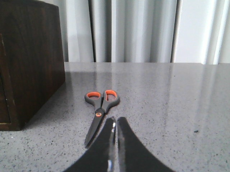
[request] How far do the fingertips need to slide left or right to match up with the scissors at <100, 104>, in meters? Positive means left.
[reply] +0.030
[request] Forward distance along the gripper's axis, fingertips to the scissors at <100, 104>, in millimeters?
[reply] 227
